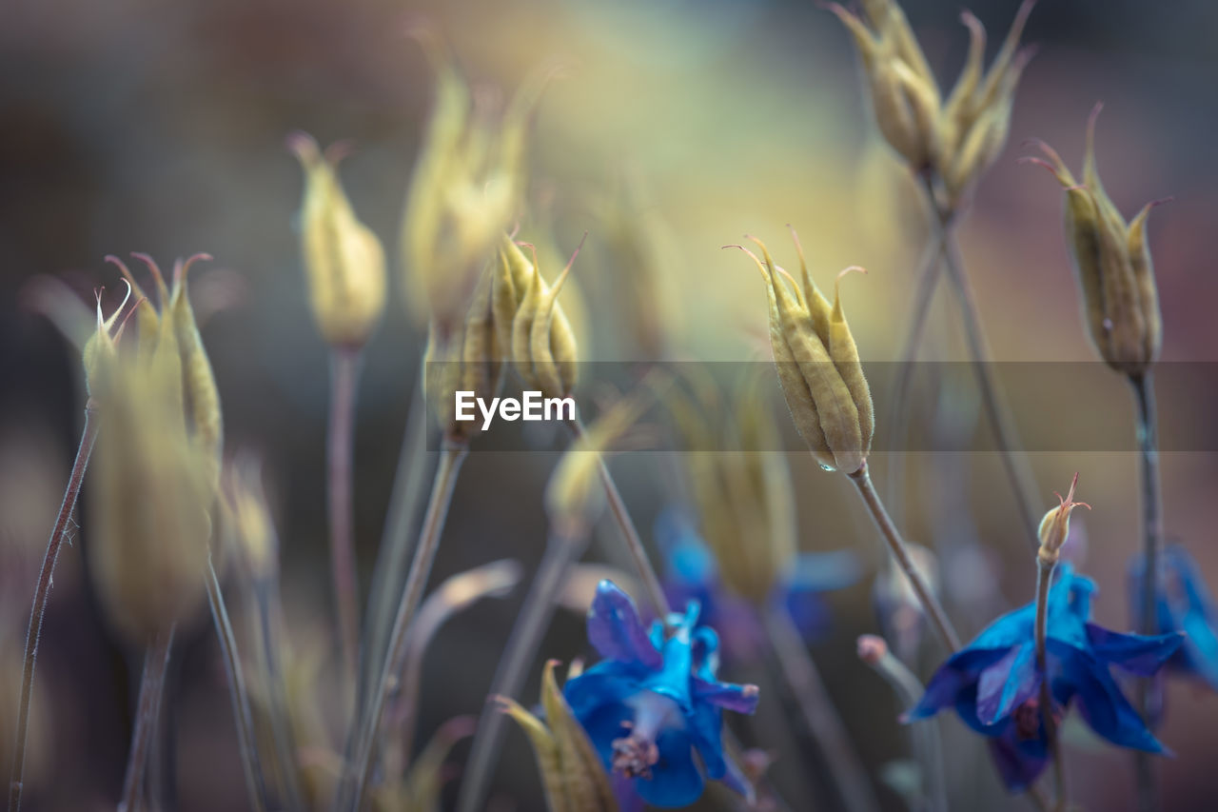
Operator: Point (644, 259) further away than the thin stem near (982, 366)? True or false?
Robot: True
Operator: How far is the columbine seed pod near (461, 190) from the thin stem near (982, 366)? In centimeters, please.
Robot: About 6.5 cm.
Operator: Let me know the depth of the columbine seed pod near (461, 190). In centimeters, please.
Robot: It's roughly 15.3 cm from the lens.
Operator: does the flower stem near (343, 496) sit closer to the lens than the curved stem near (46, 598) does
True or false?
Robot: False
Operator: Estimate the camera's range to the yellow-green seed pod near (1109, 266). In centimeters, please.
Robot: Close to 13.1 cm.
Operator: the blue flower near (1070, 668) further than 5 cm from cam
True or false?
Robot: True
